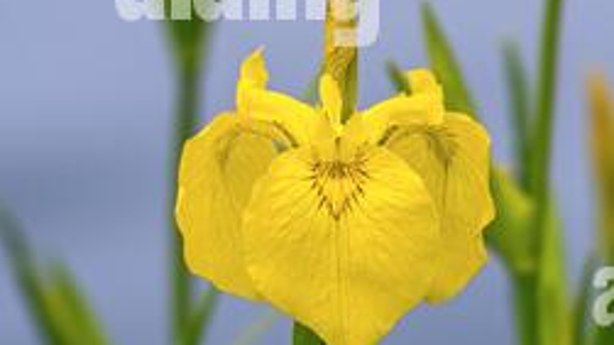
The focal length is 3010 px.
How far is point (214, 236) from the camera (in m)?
0.73
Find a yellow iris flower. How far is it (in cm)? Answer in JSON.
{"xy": [336, 206], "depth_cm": 71.5}
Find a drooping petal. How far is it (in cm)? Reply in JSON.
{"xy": [341, 243], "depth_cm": 71.3}
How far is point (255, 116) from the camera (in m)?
0.73
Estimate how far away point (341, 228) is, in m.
0.71
